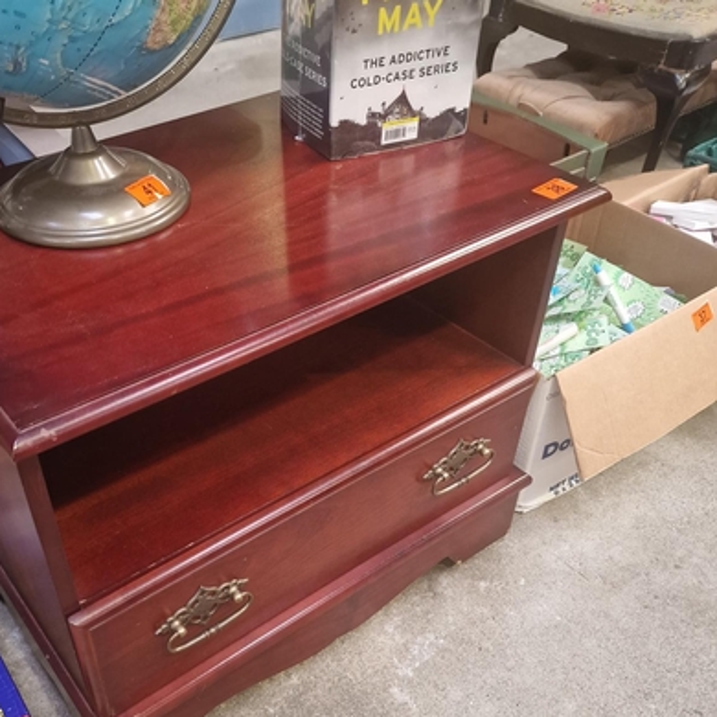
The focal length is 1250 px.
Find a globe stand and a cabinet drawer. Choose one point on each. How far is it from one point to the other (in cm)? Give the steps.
Globe stand: at (91, 197), depth ≈ 98.8 cm
Cabinet drawer: at (291, 552), depth ≈ 109.2 cm
Gap in the image plane ≈ 33.0 cm
Depth gap = 109.2 − 98.8 = 10.4 cm
Distance = √(gap in the image plane² + depth gap²) = √(33.0² + 10.4²) = 34.6 cm
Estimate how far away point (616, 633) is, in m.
1.262
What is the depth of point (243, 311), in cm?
92.7
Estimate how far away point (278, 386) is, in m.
1.160
